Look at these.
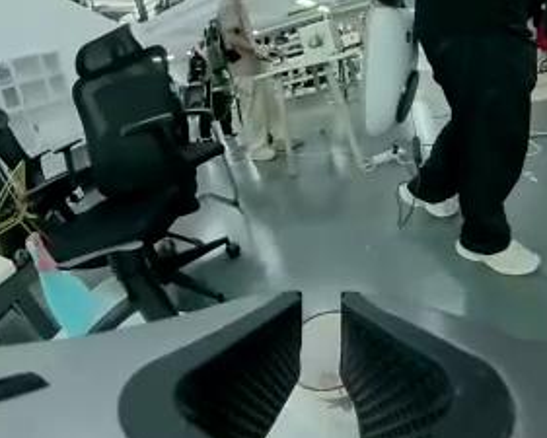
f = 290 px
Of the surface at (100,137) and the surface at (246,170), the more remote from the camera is the surface at (246,170).
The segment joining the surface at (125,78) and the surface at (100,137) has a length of 10.9 inches.
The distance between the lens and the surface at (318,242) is 53.0 inches.
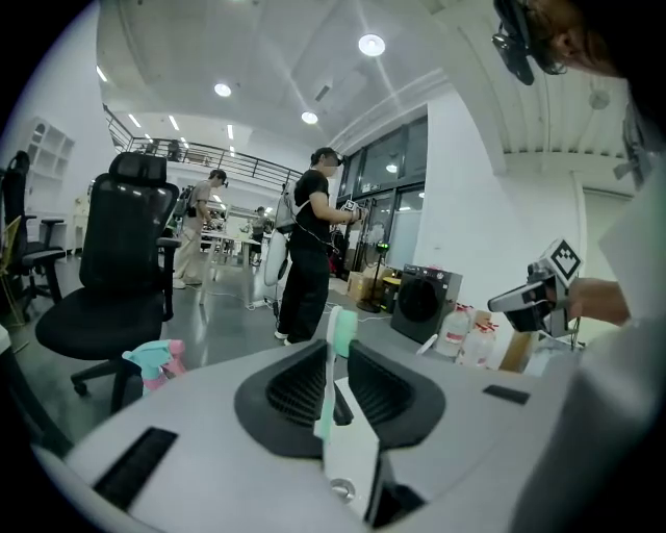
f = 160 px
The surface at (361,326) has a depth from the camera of 71.8 inches.
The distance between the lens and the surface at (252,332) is 46.7 inches.
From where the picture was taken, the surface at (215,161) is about 161.0 inches away.
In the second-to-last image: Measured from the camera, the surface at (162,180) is 46.5 inches away.
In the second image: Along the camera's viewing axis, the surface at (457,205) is 76.6 inches out.
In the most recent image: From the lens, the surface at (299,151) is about 210.5 inches away.
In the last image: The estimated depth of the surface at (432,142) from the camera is 87.6 inches.
